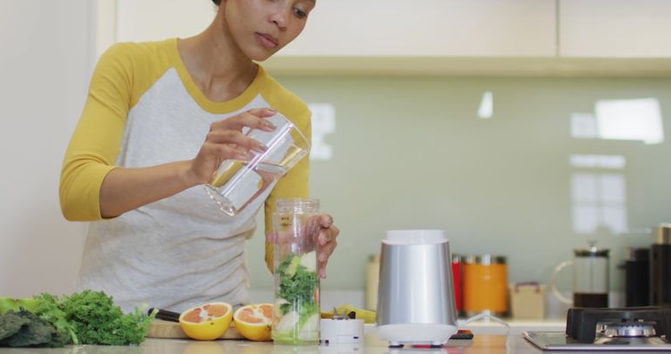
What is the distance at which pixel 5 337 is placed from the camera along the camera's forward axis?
1.11 m

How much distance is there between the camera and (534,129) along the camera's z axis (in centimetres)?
307

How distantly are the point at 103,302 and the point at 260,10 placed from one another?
0.66 metres

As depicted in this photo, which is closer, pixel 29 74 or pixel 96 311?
pixel 96 311

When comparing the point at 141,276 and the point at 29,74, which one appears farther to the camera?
the point at 29,74

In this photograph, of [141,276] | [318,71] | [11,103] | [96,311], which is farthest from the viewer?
[318,71]

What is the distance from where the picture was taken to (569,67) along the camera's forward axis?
2.91 metres

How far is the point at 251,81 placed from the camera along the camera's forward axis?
183cm

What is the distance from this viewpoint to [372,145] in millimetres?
3102

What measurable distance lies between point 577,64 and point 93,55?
140cm

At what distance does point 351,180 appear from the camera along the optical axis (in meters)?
3.09

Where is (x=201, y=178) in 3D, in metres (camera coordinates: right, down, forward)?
(-0.17, 0.00, 1.25)

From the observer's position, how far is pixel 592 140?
10.0 ft

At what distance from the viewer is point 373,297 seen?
2.91m

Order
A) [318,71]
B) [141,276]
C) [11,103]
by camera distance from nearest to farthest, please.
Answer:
[141,276]
[11,103]
[318,71]

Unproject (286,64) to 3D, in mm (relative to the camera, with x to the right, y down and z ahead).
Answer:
(-146, -336, 2850)

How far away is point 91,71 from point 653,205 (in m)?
1.77

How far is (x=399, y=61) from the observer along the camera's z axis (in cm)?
281

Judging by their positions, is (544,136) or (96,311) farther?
(544,136)

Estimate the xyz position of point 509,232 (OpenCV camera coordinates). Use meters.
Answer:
(0.56, 0.18, 3.06)

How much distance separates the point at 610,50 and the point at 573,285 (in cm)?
73

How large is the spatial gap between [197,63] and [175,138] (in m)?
0.15

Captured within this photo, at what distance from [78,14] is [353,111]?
36.8 inches
